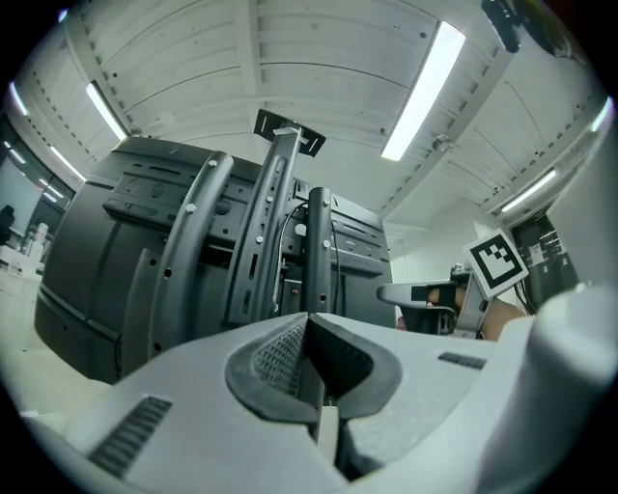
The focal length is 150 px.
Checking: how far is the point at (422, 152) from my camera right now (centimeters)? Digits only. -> 138.1
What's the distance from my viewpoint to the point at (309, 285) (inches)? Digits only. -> 8.9
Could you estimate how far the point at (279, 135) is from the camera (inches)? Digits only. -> 14.4
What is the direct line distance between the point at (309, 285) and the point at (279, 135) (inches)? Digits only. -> 16.4
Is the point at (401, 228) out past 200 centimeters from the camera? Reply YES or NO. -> YES
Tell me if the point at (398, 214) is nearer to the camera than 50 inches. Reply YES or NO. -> NO
